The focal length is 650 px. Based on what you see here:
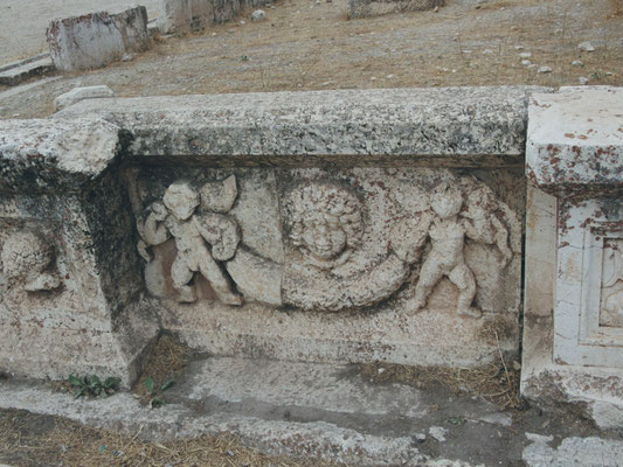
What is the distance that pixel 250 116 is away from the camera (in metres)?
2.40

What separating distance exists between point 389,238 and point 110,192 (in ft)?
3.73

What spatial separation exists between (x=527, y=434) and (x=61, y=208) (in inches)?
75.4

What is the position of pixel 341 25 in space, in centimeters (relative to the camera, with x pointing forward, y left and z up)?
(807, -38, 258)

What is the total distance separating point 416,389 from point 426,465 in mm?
367

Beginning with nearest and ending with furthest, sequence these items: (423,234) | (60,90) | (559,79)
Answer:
1. (423,234)
2. (559,79)
3. (60,90)

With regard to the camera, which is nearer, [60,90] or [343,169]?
[343,169]

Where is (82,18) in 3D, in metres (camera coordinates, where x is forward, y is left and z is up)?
(7.94, 2.78, 2.62)

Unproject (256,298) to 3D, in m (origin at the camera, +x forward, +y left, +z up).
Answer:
(2.75, 0.23, -0.27)

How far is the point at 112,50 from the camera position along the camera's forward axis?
819cm

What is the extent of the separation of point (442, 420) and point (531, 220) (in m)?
0.79

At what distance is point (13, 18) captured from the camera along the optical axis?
43.2 feet

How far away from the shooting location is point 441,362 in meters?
2.59

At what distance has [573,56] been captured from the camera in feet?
17.2

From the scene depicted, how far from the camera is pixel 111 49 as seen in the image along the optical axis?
819 cm

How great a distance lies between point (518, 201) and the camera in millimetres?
2375

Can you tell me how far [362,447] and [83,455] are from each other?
3.45 feet

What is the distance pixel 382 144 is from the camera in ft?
7.44

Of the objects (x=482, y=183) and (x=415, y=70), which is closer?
(x=482, y=183)

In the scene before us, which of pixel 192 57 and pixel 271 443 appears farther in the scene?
pixel 192 57

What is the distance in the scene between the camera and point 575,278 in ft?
7.11

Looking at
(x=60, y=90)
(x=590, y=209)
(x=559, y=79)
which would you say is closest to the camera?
(x=590, y=209)

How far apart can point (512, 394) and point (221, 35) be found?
7.46m
